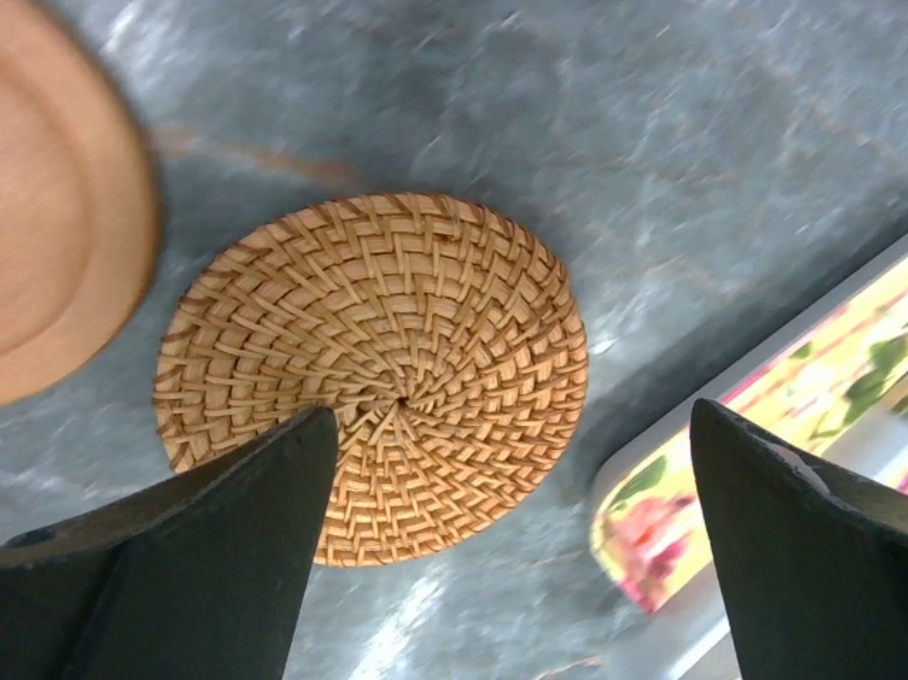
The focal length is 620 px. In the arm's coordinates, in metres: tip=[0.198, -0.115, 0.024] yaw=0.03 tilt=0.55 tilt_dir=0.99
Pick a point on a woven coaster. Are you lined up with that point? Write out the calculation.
Woven coaster: at (384, 311)
Spot straight below the gripper: (494, 395)
Offset right in the image ≈ -0.025 m
Offset up in the image ≈ 0.028 m
Image right, in the arm's axes = (cos(yaw), sin(yaw)) = (cos(0.03), sin(0.03)) = (1.000, 0.030)
Image up, in the arm's axes = (-sin(yaw), cos(yaw)) = (-0.030, 1.000)
Move = offset right · image right + offset up · image up = -0.025 · (1.000, 0.030) + 0.028 · (-0.030, 1.000) = (-0.026, 0.027) m
Target = tip + move = (0.198, -0.115) + (-0.026, 0.027) = (0.172, -0.088) m
Length of the move = √((-0.026)² + 0.027²) = 0.037 m
Lined up (within 0.02 m)? 0.037 ≥ 0.02, so no
